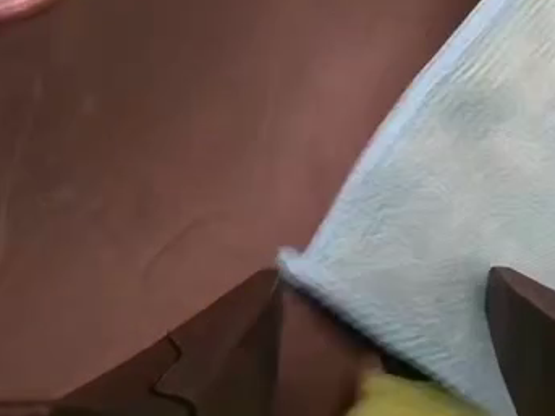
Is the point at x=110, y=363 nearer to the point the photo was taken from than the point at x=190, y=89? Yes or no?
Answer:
Yes.
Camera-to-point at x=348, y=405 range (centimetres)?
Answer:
Roughly 11.1 cm from the viewpoint.
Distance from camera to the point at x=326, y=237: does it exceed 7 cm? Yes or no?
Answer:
Yes.
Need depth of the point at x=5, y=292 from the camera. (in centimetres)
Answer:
Maybe 11.4 cm.
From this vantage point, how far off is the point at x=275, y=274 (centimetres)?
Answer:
10.4 cm or so.
